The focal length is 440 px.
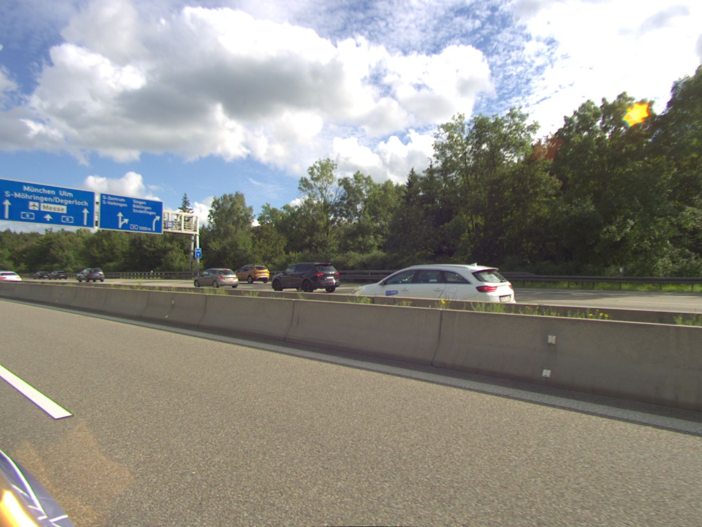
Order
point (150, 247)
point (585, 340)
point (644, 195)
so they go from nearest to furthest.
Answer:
point (585, 340) < point (644, 195) < point (150, 247)

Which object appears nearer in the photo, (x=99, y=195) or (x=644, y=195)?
(x=644, y=195)

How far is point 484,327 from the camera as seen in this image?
605 centimetres

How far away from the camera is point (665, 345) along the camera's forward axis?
4604 millimetres

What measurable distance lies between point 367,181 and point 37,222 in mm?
35393

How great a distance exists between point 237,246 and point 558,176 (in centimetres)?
4249

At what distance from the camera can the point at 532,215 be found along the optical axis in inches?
1502

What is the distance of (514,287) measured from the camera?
356 inches

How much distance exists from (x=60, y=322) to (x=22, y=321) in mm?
1311

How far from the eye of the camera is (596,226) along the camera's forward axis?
27.4 meters

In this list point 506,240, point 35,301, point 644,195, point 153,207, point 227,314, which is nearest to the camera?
point 227,314

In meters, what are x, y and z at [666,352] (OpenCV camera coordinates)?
(3.37, 0.92, 4.53)

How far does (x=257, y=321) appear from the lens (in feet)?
31.6

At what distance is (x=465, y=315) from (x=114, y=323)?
34.8 ft

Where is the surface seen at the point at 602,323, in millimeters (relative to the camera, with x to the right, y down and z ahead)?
(2953, 690, 5020)

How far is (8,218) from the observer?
46235mm

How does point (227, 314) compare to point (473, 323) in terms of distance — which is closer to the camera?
point (473, 323)

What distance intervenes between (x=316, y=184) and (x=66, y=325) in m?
44.1

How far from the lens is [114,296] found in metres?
15.7

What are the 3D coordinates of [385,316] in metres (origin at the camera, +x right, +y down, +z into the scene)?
(0.58, 0.86, 7.28)

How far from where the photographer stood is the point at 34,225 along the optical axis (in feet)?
157

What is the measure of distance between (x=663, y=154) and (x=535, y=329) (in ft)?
92.7

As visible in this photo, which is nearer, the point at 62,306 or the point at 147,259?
the point at 62,306
